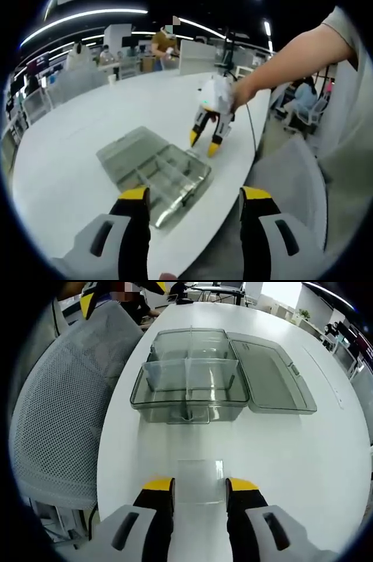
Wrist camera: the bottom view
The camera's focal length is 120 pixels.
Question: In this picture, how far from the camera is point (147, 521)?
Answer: I'd estimate 4.7 cm.

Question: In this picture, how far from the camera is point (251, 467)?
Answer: I'd estimate 12.5 cm.

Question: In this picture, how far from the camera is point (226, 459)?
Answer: I'd estimate 13.0 cm.

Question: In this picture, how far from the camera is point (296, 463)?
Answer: I'd estimate 12.2 cm.

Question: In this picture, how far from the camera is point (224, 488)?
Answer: I'd estimate 11.7 cm.

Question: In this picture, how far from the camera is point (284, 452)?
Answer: I'd estimate 12.9 cm.

